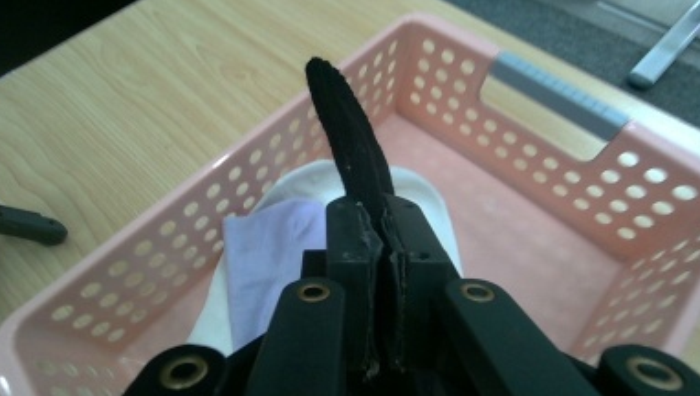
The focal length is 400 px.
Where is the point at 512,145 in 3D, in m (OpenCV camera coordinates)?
(0.107, -0.035, 0.269)

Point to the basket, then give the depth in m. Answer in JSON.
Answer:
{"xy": [552, 87], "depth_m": 0.228}

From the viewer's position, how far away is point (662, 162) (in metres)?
0.21

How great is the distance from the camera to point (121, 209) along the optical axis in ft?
0.92

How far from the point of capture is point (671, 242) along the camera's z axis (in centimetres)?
22.3

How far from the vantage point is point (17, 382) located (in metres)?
0.15

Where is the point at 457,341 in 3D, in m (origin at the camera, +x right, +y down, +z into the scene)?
(0.017, 0.023, 0.065)

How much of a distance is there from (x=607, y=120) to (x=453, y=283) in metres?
0.19

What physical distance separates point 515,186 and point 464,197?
37 mm

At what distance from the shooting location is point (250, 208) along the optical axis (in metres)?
0.24

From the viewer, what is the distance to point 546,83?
0.23 metres

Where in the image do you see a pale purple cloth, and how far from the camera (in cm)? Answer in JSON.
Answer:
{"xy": [262, 252], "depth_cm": 23.6}

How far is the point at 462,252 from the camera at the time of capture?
0.27m

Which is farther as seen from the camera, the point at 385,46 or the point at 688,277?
the point at 385,46

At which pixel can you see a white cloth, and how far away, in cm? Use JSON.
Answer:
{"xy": [314, 182], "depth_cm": 26.3}

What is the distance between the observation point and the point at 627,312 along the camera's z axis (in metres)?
0.21

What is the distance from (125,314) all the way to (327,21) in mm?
305

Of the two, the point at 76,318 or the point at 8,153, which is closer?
the point at 76,318

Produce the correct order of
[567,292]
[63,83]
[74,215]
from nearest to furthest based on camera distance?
[567,292] < [74,215] < [63,83]

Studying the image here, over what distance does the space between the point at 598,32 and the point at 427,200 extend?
136.5cm
